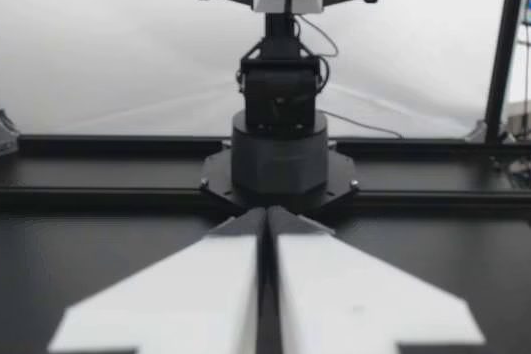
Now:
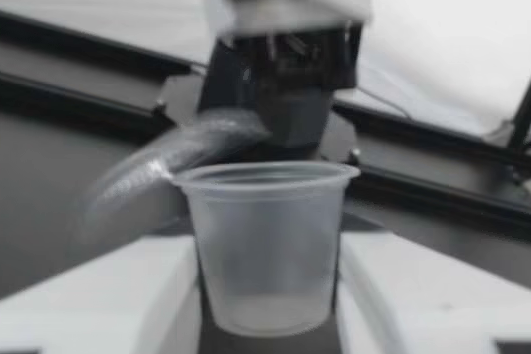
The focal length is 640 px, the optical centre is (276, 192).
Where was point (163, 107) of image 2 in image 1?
[206, 184]
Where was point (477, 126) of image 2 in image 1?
[462, 128]
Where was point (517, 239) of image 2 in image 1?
[493, 219]
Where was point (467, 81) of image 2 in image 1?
[447, 92]
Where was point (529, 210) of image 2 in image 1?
[501, 193]
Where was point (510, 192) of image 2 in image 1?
[494, 179]
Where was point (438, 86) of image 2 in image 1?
[424, 101]
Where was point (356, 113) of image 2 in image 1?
[356, 145]
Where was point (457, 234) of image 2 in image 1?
[443, 227]
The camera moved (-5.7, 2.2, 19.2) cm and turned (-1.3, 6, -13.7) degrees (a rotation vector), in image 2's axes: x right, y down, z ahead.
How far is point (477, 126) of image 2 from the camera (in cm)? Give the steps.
In image 1: (462, 128)
Lens distortion: small
Corrected for the turn = (462, 128) rotated by (1.3, -6, 13.7) degrees = (403, 152)
Disparity in x = 403 − 477 = -74 px
Pixels from centre = 403 − 276 = 127 px
Depth = (focal length × move right − pixels from centre × move ahead) / disparity = (640 × (-5.7) − 127 × 19.2) / (-74) = (-3648 − 2438.4) / (-74) = -6086.4 / (-74) = 82.2 cm
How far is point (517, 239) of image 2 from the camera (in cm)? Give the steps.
In image 1: (493, 219)
Lens distortion: small
Corrected for the turn = (493, 219) rotated by (1.3, -6, 13.7) degrees = (411, 245)
Disparity in x = 411 − 517 = -106 px
Pixels from centre = 411 − 276 = 135 px
Depth = (focal length × move right − pixels from centre × move ahead) / disparity = (640 × (-5.7) − 135 × 19.2) / (-106) = (-3648 − 2592) / (-106) = -6240 / (-106) = 58.9 cm
